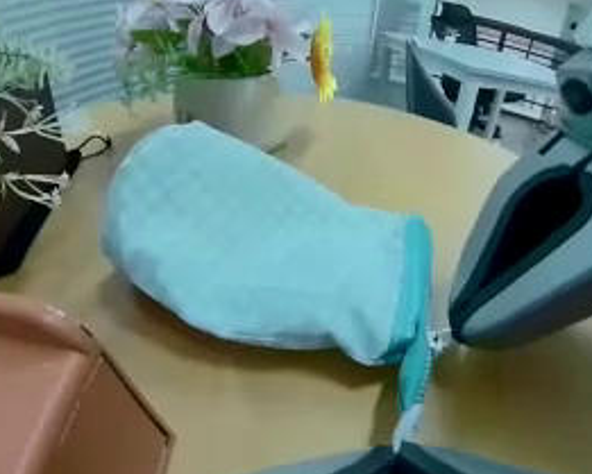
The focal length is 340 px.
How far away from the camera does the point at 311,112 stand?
0.508m

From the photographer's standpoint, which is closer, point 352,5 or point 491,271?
point 491,271

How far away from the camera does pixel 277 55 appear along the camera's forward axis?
0.905ft

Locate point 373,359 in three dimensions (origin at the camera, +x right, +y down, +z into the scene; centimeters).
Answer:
(3.4, 5.7, 14.9)

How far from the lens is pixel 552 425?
4.73 inches

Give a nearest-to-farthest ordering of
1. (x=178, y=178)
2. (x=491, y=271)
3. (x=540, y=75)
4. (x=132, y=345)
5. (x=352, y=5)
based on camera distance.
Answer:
(x=491, y=271), (x=132, y=345), (x=178, y=178), (x=540, y=75), (x=352, y=5)

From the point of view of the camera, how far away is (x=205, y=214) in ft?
0.655

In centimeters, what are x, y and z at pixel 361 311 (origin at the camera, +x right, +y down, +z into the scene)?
(3.1, 3.6, 16.1)

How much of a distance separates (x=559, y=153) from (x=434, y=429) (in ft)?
0.481

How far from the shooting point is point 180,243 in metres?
0.188

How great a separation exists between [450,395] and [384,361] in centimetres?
3.8

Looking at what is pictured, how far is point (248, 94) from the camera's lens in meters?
0.330

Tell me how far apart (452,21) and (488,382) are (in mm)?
2877

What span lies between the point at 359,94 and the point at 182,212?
1989 millimetres

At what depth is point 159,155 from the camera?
0.202 m

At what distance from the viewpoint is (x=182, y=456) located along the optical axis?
0.129 metres

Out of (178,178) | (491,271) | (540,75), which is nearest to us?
(491,271)

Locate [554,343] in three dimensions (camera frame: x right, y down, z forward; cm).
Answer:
(15.4, 6.4, 16.0)

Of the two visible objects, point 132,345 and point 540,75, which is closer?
point 132,345

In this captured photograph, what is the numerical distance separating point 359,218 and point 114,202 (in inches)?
5.70

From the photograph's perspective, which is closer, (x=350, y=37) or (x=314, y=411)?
(x=314, y=411)

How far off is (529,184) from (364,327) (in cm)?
10.8

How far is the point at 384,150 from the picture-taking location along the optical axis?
1.301ft
